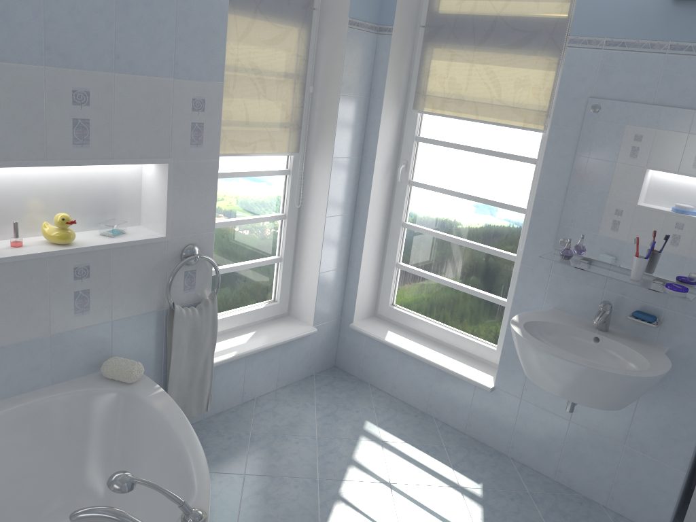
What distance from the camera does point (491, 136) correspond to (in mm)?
3148

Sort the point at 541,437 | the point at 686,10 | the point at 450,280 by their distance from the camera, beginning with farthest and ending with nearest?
the point at 450,280 → the point at 541,437 → the point at 686,10

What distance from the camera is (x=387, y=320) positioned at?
379 cm

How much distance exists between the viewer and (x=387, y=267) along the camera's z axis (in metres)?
3.70

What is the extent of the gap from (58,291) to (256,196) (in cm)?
119

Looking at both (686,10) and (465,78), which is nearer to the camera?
(686,10)

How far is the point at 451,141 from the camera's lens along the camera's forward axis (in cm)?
331

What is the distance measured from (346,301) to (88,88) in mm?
1986

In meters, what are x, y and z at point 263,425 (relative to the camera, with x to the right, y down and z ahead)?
(-0.44, 0.85, 3.11)

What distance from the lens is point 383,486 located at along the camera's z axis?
276cm

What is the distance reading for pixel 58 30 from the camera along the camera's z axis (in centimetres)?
205

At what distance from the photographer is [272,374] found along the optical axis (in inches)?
134

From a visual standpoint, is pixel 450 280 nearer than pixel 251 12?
No

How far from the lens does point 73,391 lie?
2.39 meters

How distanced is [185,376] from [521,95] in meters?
2.12

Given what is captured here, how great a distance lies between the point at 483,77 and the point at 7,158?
2213 mm

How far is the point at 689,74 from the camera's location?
7.70 ft

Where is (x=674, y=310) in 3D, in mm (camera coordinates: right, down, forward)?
(1356, 207, 2503)

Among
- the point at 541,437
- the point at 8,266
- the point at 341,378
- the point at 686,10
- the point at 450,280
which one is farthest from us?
the point at 341,378

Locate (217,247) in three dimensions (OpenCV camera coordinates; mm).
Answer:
(-671, -68, 3110)

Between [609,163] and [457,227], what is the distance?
3.15 ft

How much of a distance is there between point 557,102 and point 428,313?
1.42 m
